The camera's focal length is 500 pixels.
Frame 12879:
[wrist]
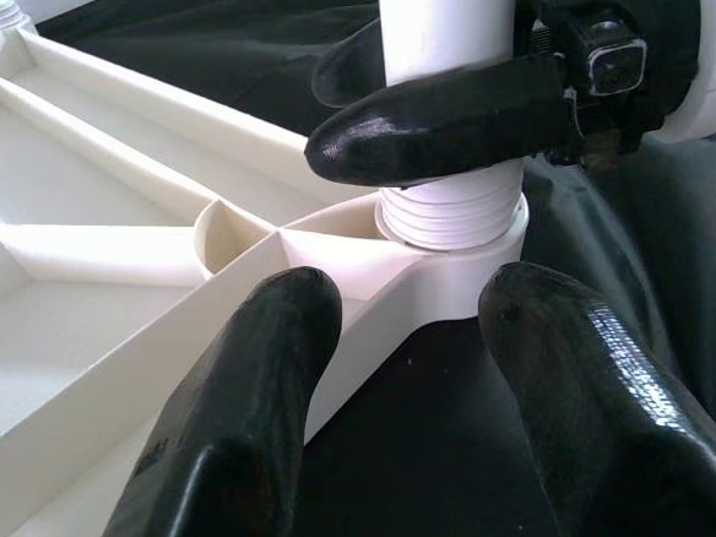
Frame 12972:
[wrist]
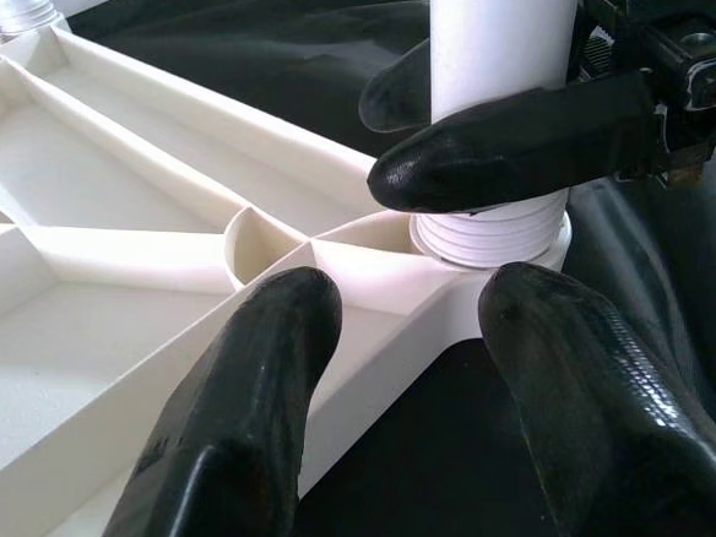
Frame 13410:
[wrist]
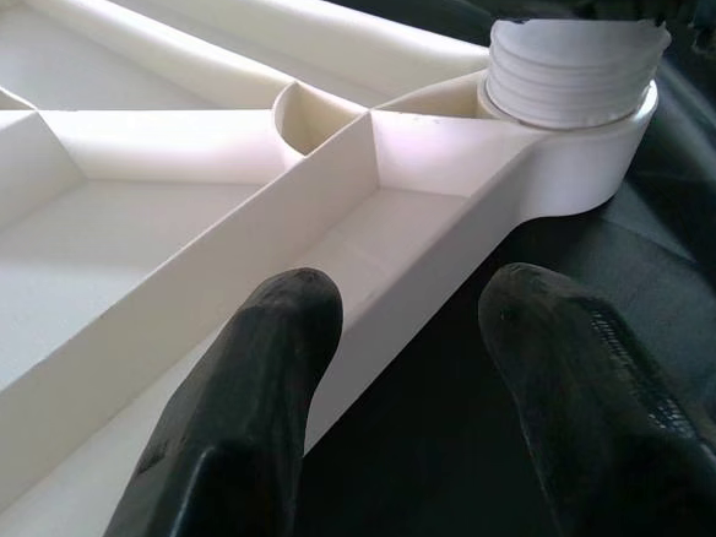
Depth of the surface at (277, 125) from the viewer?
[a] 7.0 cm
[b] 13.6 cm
b

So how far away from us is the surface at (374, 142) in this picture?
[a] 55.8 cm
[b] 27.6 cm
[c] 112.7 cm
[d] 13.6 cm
d

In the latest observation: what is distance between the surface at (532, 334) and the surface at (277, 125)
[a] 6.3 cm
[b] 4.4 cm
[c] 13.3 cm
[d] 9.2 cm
d

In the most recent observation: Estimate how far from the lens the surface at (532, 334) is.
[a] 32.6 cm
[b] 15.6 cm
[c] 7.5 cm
c

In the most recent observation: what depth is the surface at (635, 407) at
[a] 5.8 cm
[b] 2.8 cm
a

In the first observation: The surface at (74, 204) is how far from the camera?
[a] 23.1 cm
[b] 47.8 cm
a

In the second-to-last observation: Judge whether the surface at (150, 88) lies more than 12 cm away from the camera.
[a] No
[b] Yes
b

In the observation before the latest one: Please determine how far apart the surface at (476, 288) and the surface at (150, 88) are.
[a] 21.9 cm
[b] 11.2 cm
a

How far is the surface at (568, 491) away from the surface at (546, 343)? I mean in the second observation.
1.9 cm.

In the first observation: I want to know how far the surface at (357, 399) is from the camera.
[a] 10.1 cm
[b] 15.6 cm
b

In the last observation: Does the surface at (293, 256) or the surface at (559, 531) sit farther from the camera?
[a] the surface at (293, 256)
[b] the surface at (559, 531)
a

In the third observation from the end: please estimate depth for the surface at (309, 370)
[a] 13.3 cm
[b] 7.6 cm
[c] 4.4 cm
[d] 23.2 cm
b

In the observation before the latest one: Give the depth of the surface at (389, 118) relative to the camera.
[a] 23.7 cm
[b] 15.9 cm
b

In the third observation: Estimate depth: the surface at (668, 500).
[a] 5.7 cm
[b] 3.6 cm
a

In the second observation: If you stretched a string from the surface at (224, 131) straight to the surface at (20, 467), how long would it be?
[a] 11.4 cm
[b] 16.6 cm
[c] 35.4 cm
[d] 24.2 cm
b

